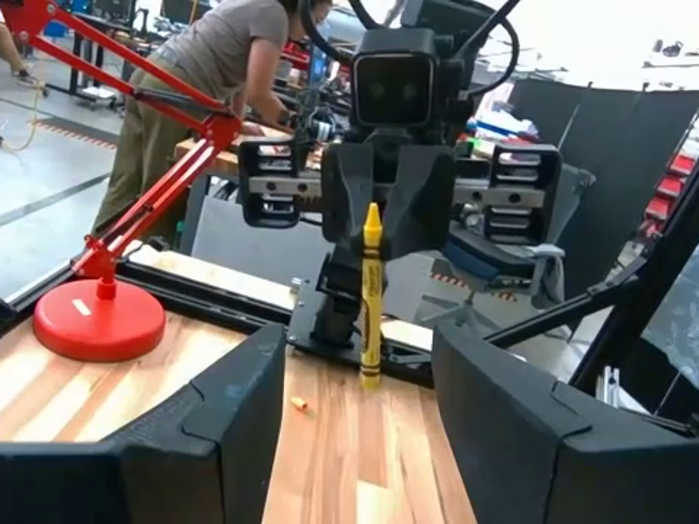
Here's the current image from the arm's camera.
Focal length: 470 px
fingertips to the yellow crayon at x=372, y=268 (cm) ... 10.7
